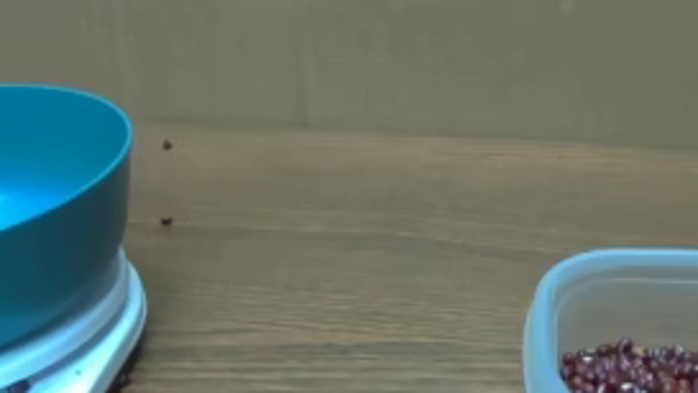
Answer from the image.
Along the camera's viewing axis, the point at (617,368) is 325 millimetres out.
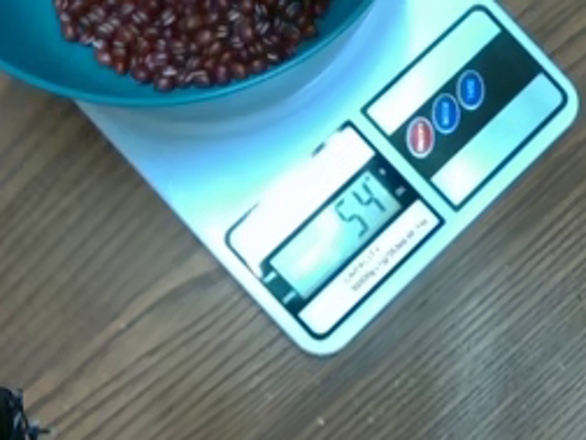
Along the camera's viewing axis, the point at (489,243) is 307 millimetres out.
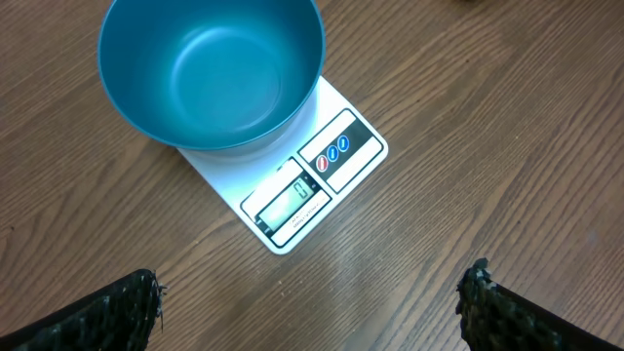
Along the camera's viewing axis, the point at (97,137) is 322 millimetres out.
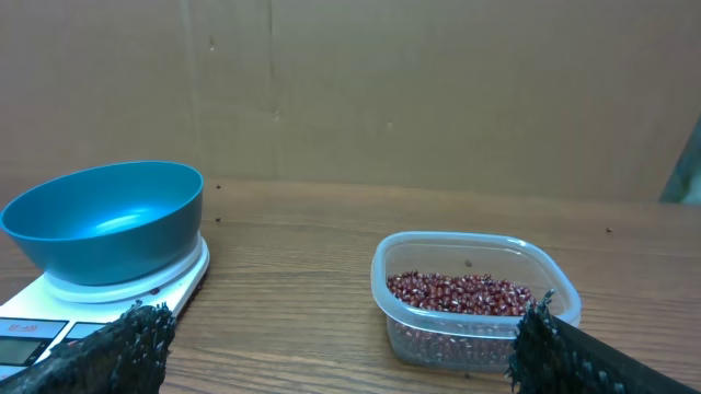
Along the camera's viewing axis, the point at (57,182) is 369 millimetres out.
